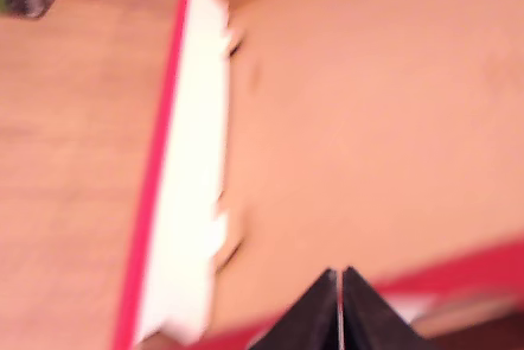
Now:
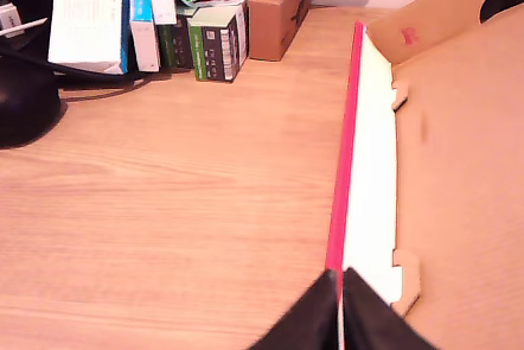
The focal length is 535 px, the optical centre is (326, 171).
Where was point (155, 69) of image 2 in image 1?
out of view
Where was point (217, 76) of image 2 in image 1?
[18, 12]
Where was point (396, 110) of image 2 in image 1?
[230, 56]
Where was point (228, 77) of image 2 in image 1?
[32, 14]
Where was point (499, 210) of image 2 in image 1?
[323, 156]
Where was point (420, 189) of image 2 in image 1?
[249, 137]
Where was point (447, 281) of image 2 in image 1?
[270, 228]
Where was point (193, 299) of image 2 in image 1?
out of view
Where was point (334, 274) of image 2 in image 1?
on the gripper
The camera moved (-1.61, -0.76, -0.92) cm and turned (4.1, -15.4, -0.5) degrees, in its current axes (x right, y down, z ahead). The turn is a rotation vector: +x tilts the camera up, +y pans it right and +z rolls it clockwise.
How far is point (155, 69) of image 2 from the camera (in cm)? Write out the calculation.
Match in image 1: out of view, so can't triangulate
Depth by eye ≈ 45.7 cm
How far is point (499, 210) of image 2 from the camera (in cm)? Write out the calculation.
Match in image 1: (323, 156)
Lens distortion: small
With the camera's turn undone = (323, 156) rotated by (-4.1, 15.4, 0.5) degrees = (470, 195)
Disparity in x = 470 - 499 = -29 px
Pixels from centre = 470 - 326 = 144 px
Depth = (focal length × move right - pixels from centre × move ahead) / disparity = (535 × (-1.61) - 144 × (-0.92)) / (-29) = (-861.35 - (-132.48)) / (-29) = -728.87 / (-29) = 25.1 cm
